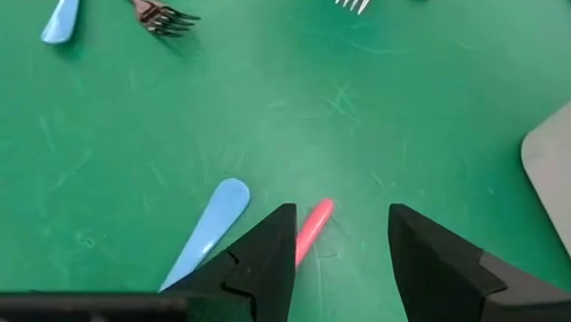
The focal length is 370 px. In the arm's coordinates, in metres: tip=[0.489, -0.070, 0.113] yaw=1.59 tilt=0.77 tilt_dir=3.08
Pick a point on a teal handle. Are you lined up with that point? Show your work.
Teal handle: at (230, 196)
Where the gripper would land if it went straight down: (311, 266)
Offset right in the image ≈ -0.047 m
Offset up in the image ≈ 0.037 m
Image right, in the arm's axes = (cos(yaw), sin(yaw)) = (cos(1.59), sin(1.59)) = (-0.019, 1.000)
Image up, in the arm's axes = (-sin(yaw), cos(yaw)) = (-1.000, -0.019)
Move = offset right * image right + offset up * image up = -0.047 * (-0.019, 1.000) + 0.037 * (-1.000, -0.019) = (-0.036, -0.048) m
Goal = tip + move = (0.489, -0.070) + (-0.036, -0.048) = (0.453, -0.118) m
Length of the move = sqrt((-0.036)^2 + (-0.048)^2) = 0.060 m
Lined up (within 0.02 m)? 0.060 >= 0.02, so no
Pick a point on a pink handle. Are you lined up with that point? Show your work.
Pink handle: at (321, 212)
Where the gripper would land if it went straight down: (311, 266)
Offset right in the image ≈ 0.005 m
Offset up in the image ≈ 0.027 m
Image right, in the arm's axes = (cos(yaw), sin(yaw)) = (cos(1.59), sin(1.59)) = (-0.019, 1.000)
Image up, in the arm's axes = (-sin(yaw), cos(yaw)) = (-1.000, -0.019)
Move = offset right * image right + offset up * image up = 0.005 * (-0.019, 1.000) + 0.027 * (-1.000, -0.019) = (-0.027, 0.004) m
Goal = tip + move = (0.489, -0.070) + (-0.027, 0.004) = (0.462, -0.066) m
Length of the move = sqrt((-0.027)^2 + 0.004^2) = 0.027 m
Lined up (within 0.02 m)? 0.027 >= 0.02, so no
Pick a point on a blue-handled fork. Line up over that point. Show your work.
Blue-handled fork: at (162, 19)
Where the gripper would land if it went straight down: (311, 266)
Offset right in the image ≈ -0.101 m
Offset up in the image ≈ 0.155 m
Image right, in the arm's axes = (cos(yaw), sin(yaw)) = (cos(1.59), sin(1.59)) = (-0.019, 1.000)
Image up, in the arm's axes = (-sin(yaw), cos(yaw)) = (-1.000, -0.019)
Move = offset right * image right + offset up * image up = -0.101 * (-0.019, 1.000) + 0.155 * (-1.000, -0.019) = (-0.153, -0.104) m
Goal = tip + move = (0.489, -0.070) + (-0.153, -0.104) = (0.336, -0.174) m
Length of the move = sqrt((-0.153)^2 + (-0.104)^2) = 0.185 m
Lined up to begin with (within 0.02 m)? 0.185 >= 0.02, so no
